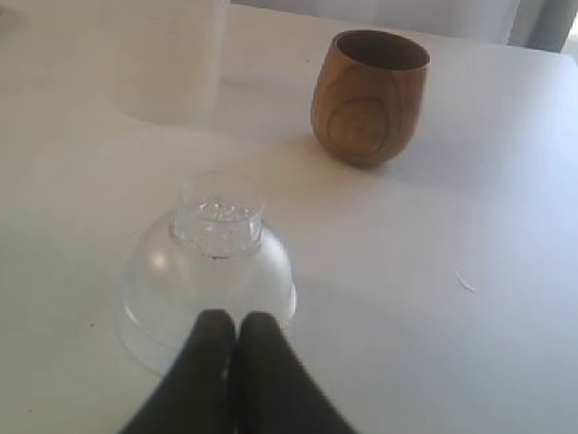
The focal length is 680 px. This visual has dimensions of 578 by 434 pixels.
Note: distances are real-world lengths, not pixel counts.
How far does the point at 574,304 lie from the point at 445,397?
0.12 metres

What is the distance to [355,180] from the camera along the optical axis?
476 millimetres

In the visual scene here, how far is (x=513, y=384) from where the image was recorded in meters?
0.34

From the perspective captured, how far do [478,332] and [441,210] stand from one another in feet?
0.36

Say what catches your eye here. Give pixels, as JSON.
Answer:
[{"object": "clear dome lid", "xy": [208, 280]}]

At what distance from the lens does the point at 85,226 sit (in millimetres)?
389

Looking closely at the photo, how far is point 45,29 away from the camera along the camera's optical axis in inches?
23.99

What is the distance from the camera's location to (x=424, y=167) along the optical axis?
504 mm

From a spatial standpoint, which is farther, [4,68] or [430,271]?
[4,68]

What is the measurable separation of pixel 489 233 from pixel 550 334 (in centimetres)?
8.7

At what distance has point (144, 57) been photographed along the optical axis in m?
0.47

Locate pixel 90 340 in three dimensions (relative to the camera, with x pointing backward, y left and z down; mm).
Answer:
(-321, 94, 59)

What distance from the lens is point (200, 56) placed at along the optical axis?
1.587 feet

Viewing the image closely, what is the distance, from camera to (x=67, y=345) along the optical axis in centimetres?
31.7

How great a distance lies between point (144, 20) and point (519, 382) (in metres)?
0.31

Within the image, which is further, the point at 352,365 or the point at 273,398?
the point at 352,365

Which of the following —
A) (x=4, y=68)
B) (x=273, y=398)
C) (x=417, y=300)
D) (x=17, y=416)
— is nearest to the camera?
(x=273, y=398)

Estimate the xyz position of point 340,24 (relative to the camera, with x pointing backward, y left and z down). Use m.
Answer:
(-0.729, -0.054, -0.205)
